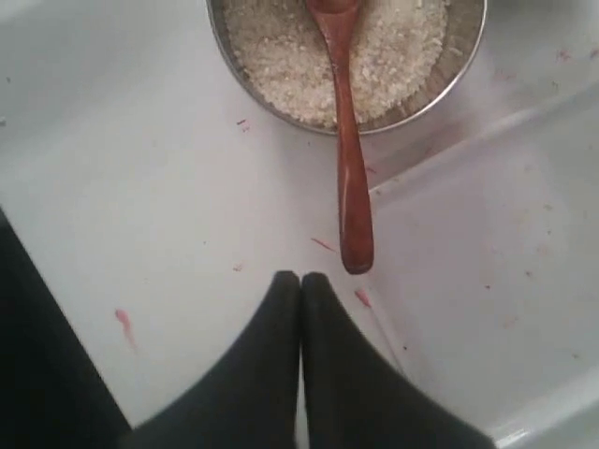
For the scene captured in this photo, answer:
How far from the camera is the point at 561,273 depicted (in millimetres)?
304

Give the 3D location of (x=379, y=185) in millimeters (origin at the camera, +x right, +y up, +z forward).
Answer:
(52, 12, 296)

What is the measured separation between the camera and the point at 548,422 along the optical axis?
30.2cm

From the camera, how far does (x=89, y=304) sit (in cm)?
28.3

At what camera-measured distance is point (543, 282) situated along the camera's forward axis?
0.994ft

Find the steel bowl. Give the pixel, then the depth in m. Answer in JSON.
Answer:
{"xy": [468, 56], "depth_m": 0.230}

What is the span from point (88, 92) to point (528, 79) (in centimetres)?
27.9

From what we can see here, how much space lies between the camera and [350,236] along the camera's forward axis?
20.4cm

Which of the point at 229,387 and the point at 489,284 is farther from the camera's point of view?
the point at 489,284

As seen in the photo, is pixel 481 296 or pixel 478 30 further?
pixel 481 296

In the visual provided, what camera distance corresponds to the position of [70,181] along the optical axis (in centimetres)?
28.3

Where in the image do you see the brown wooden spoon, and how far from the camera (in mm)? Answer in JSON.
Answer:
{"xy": [351, 168], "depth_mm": 210}

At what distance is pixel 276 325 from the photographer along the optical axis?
0.090 metres

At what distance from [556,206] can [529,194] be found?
20mm

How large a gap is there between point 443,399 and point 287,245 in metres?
0.141

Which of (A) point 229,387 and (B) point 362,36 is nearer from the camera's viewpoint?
(A) point 229,387

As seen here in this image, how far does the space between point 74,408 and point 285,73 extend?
0.236 m

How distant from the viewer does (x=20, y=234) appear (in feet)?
0.923

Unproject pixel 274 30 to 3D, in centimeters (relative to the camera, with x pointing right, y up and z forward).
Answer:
(-1.3, 9.6, 25.7)
